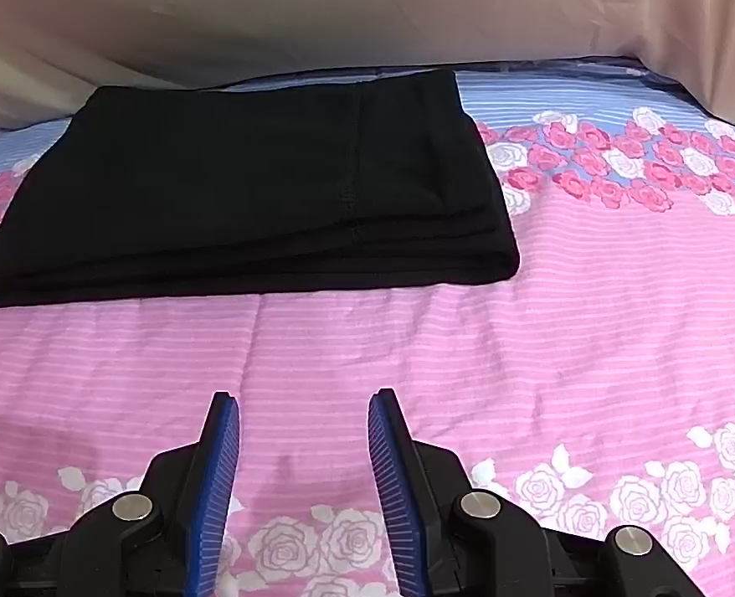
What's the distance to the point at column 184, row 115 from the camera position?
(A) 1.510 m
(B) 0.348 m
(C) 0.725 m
B
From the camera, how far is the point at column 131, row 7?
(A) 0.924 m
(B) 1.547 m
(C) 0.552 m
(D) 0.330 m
D
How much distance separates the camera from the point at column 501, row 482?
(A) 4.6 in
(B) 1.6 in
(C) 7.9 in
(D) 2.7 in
C
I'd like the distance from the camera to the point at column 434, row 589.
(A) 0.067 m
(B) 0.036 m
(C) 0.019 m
A
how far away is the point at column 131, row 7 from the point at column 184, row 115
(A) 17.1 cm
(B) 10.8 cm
B
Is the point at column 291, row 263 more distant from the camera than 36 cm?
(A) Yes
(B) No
B
